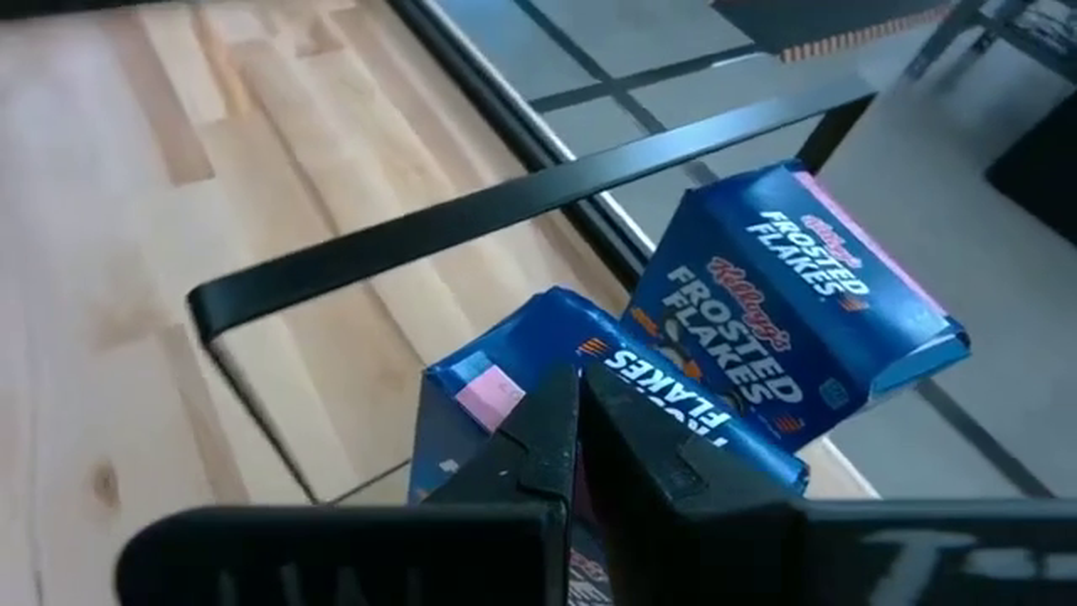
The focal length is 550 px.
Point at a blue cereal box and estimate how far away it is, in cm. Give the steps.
Pixel: (783, 310)
Edge pixels: (676, 210), (869, 403)
Size in pixels = sqrt((869 - 676)**2 + (403 - 210)**2) = 273 px
Physical size ~ 7.1 cm
Distance = focal length * physical size / size in pixels = 550 * 7.1 / 273 = 14.3 cm
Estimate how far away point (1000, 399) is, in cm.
144.1
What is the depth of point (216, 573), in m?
0.035
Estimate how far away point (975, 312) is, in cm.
160.3
